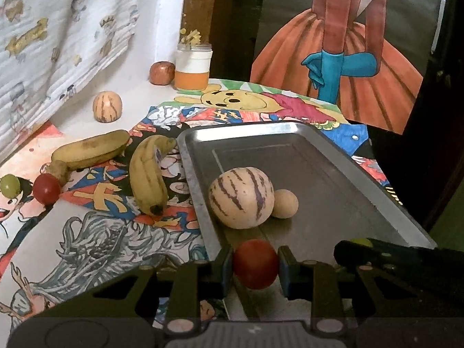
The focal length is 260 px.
(1) Gust hitting the printed cloth at (82,7) on its outward-facing side: would it move right or left in the photo?
A. right B. left
Solution: A. right
(2) A list sorted from nearest to farthest from the camera puts the red cherry tomato at (255,258) before the striped melon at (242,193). Is that order correct or wrong?
A. correct B. wrong
Solution: A. correct
(3) Is the pixel column number of the printed cloth at (82,7) higher than that of the image's centre column?
A. yes B. no
Solution: B. no
